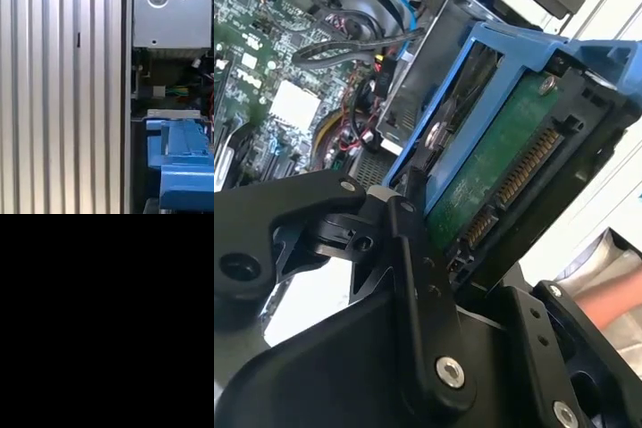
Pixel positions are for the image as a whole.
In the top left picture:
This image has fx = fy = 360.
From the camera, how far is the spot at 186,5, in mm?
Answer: ~282 mm
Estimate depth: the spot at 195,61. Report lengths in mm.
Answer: ~407 mm
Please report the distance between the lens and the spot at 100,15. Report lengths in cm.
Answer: ~46.0 cm
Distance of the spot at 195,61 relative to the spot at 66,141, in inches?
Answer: ~7.5 in
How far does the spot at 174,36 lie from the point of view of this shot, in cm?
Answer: ~28.5 cm
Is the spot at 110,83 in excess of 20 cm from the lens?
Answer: Yes
